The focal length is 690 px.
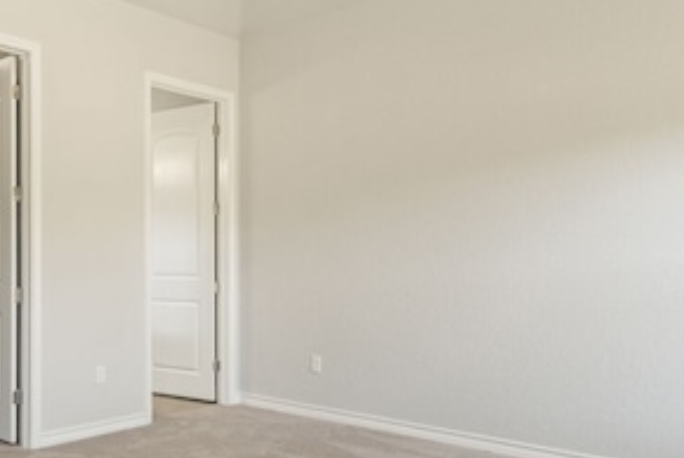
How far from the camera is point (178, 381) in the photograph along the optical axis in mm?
5347

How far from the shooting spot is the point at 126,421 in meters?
4.29

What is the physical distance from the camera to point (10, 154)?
386cm

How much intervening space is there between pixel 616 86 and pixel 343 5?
5.95 ft

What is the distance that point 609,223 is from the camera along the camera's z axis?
391cm

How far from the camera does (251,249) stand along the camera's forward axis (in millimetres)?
5188

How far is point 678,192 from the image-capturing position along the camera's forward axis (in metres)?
3.75

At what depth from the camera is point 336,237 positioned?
479cm

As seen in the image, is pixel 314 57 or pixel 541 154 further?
pixel 314 57

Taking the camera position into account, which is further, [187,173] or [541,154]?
[187,173]

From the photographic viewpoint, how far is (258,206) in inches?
204

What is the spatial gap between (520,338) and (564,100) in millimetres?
1323

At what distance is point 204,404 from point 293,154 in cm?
200

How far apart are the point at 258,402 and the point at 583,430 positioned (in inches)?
87.5

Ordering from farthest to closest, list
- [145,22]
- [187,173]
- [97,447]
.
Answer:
[187,173]
[145,22]
[97,447]

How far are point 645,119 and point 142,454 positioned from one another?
3170 mm

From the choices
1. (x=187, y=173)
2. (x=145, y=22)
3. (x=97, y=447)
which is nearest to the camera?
(x=97, y=447)

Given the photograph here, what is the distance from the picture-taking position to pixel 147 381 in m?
4.45

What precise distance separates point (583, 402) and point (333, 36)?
9.07 feet

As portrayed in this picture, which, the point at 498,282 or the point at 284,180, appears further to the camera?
the point at 284,180

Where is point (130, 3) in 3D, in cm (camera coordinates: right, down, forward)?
(-140, -148, 442)

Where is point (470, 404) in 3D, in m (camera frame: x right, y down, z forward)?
(0.72, 1.05, 4.25)

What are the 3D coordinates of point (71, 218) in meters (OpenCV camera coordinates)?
(-1.66, -0.07, 4.01)
